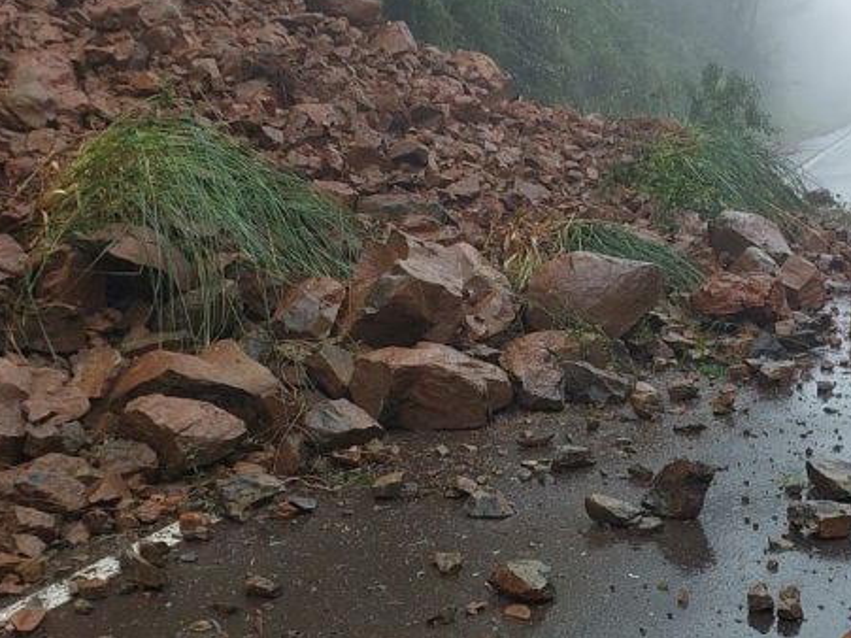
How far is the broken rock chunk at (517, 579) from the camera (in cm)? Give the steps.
Opposite edges: (488, 581), (553, 581)
Real size ≈ 24.0 cm
Apparent size = 553 - 488 = 65 px
Focal length ≈ 1110 px
Depth = focal length × real size / apparent size = 1110 × 24.0 / 65 = 409.8 cm
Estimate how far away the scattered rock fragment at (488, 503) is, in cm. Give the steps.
Opposite edges: (464, 505), (513, 508)
Real size ≈ 21.7 cm
Apparent size = √((513 - 464)² + (508 - 505)²) = 49 px
Depth = focal length × real size / apparent size = 1110 × 21.7 / 49 = 491.6 cm
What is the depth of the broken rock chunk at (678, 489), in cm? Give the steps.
Opposite edges: (687, 458), (664, 519)
Real size ≈ 28.7 cm
Apparent size = √((687 - 664)² + (519 - 458)²) = 65 px
Depth = focal length × real size / apparent size = 1110 × 28.7 / 65 = 490.1 cm
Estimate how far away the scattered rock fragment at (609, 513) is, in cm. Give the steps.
Opposite edges: (583, 504), (638, 518)
Real size ≈ 24.6 cm
Apparent size = √((638 - 583)² + (518 - 504)²) = 57 px
Depth = focal length × real size / apparent size = 1110 × 24.6 / 57 = 479.1 cm
